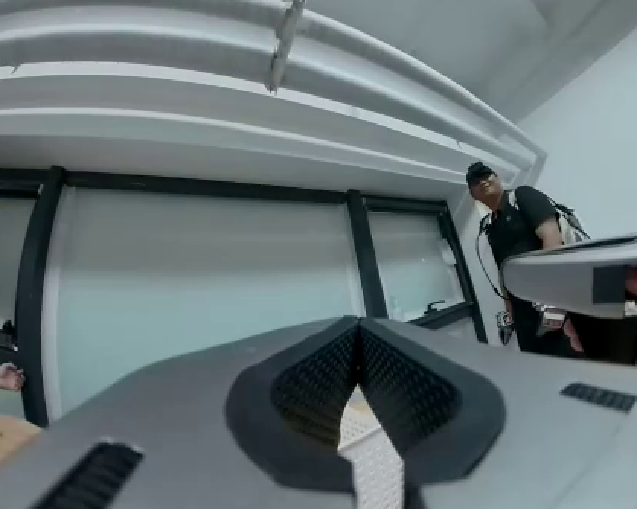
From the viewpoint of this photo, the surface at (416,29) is 1385 mm away.
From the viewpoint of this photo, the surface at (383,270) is 1425 mm away.
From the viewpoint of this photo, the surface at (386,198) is 1496 mm away.
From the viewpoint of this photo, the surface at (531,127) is 1621 mm away.
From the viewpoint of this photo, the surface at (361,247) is 1323 mm away.
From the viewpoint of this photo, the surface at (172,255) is 1021 mm away.
